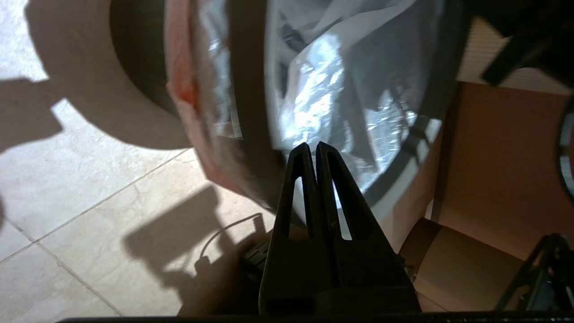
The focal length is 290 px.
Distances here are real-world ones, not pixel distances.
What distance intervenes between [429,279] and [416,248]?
5.26 inches

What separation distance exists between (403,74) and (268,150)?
0.205 meters

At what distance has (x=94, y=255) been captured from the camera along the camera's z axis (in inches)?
14.99

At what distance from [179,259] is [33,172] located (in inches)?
9.54

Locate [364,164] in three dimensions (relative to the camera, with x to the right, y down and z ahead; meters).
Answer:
(0.071, 0.000, 0.258)

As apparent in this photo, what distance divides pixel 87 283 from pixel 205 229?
0.576 feet

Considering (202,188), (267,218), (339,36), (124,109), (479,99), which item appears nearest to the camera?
(339,36)

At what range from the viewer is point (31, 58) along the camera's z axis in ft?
0.920

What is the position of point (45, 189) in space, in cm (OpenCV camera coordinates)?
(-26.7, 2.8, 32.1)

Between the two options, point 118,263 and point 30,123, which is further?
point 118,263

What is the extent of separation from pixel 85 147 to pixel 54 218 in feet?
0.298

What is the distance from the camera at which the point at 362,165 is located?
25.7 centimetres

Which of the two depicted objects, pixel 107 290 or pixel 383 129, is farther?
pixel 107 290

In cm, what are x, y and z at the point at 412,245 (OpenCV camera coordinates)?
(56.7, 35.9, 128.2)

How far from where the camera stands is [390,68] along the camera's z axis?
0.271 metres

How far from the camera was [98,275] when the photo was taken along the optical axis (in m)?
0.393

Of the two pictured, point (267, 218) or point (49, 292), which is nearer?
point (49, 292)

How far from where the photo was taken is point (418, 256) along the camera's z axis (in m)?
1.247

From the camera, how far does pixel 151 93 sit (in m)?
0.357

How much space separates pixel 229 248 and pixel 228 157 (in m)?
0.429

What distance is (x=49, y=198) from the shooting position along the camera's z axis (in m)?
0.325

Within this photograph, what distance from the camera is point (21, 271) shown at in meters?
0.330

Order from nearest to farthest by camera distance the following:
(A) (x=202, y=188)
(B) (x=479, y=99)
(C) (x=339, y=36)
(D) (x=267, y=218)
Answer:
(C) (x=339, y=36)
(A) (x=202, y=188)
(D) (x=267, y=218)
(B) (x=479, y=99)
